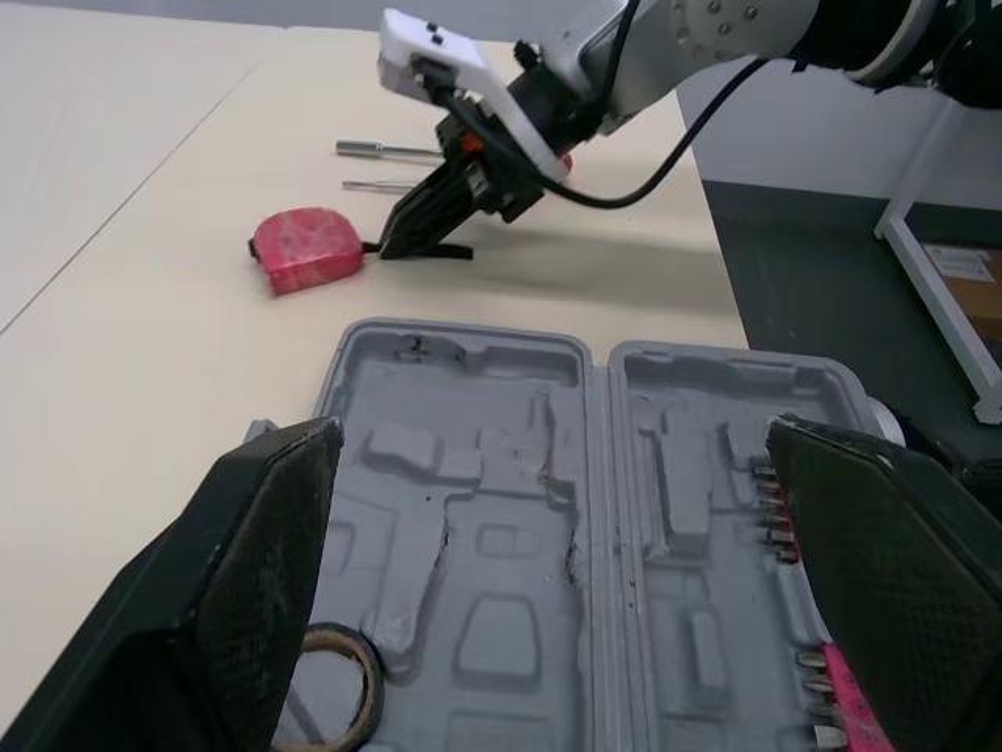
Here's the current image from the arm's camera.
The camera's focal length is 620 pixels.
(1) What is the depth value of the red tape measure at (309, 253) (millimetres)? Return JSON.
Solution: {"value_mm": 336}
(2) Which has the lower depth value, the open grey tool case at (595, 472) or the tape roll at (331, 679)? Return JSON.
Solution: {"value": "tape roll"}
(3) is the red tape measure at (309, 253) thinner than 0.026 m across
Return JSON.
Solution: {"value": false}
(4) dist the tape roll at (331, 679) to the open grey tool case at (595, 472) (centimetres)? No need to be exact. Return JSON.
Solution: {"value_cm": 12}
